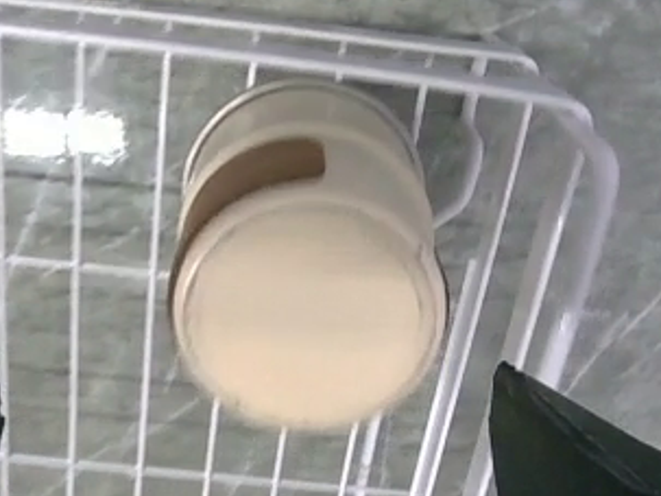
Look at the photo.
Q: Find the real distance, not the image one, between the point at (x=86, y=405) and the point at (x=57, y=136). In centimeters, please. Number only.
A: 11.9
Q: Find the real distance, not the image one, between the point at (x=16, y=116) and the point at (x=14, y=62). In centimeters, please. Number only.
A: 2.0
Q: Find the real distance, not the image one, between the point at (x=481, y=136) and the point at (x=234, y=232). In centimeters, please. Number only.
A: 15.4
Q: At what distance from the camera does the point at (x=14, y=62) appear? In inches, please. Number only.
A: 11.9
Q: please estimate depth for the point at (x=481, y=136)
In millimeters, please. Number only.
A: 321
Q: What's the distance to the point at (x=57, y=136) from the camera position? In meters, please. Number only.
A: 0.313
